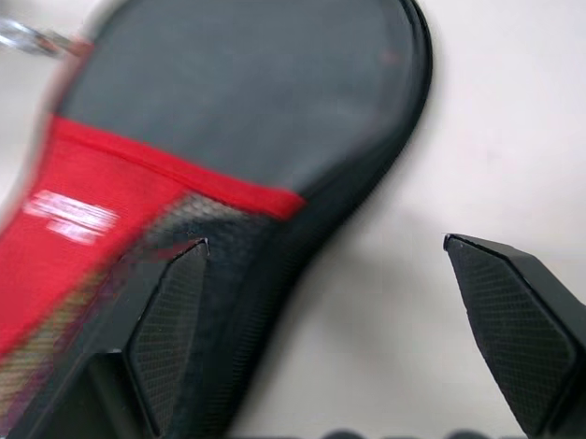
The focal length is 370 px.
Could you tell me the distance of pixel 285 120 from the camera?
15.9 centimetres

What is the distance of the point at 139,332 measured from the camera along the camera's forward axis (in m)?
0.061

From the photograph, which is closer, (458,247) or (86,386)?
(86,386)

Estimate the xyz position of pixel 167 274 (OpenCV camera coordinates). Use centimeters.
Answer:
(-2.5, 1.1, 7.4)

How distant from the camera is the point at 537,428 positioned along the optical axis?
0.224 ft

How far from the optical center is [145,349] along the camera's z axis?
0.063m

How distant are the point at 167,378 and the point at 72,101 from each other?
0.179 meters

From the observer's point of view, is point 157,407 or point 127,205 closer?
point 157,407

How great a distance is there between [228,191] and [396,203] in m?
0.067

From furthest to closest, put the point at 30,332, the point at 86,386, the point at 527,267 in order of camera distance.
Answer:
1. the point at 30,332
2. the point at 527,267
3. the point at 86,386

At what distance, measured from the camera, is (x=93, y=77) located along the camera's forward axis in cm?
19.8

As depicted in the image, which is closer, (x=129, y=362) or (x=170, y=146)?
(x=129, y=362)

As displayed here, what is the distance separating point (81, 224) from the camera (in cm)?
15.8

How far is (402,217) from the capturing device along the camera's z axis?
0.143 m

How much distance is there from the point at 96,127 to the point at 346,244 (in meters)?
0.136

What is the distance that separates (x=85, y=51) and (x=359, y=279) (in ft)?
0.658

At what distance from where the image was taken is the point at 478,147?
0.489ft

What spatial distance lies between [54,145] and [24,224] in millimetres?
42

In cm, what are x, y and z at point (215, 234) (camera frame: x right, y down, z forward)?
(-2.8, 0.6, 13.2)

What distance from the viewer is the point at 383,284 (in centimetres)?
13.5

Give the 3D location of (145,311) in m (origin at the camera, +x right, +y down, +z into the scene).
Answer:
(-0.026, 0.016, 0.065)

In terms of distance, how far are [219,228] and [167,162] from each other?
4.8 cm

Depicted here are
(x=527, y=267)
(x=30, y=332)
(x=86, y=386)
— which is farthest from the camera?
(x=30, y=332)
